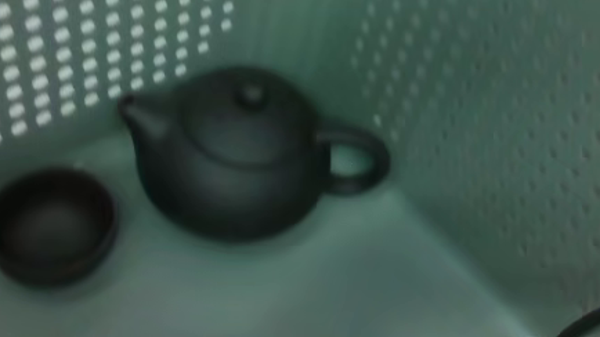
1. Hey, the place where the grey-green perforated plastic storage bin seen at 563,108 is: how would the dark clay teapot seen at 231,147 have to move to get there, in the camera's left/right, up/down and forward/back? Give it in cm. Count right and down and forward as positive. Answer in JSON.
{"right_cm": 12.0, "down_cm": -1.8, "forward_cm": -3.4}
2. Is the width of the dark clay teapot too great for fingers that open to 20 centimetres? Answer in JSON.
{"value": false}
